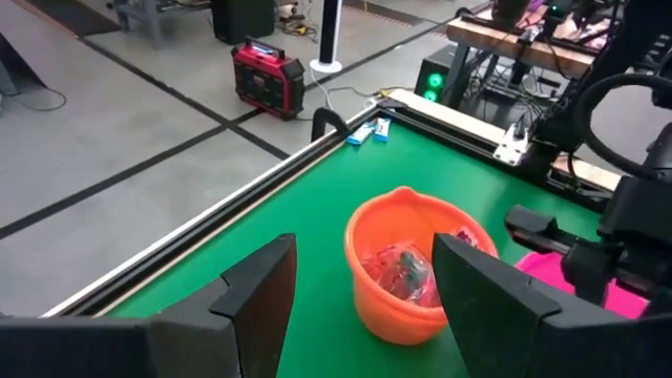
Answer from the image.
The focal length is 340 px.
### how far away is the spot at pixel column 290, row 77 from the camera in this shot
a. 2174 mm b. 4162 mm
a.

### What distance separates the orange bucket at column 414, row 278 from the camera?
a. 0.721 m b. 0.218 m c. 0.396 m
c.

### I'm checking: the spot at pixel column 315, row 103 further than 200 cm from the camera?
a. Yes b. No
a.

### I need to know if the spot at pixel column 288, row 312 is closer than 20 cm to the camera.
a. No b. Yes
b.

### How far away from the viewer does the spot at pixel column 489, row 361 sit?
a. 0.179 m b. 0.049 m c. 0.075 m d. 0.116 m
c.

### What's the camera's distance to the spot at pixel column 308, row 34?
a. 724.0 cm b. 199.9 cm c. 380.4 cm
c.

